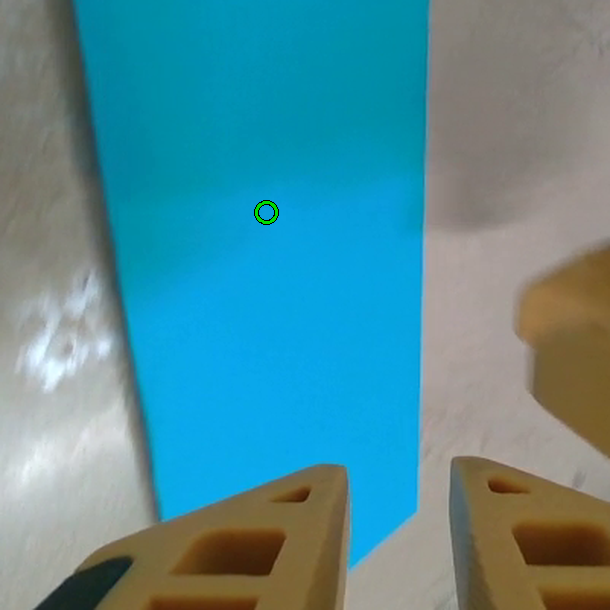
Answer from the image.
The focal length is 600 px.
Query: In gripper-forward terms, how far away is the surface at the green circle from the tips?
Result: 2.5 inches
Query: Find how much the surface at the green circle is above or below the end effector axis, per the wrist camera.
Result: Up 0.9 inches
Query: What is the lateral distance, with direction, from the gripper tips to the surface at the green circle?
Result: Left 1.2 inches
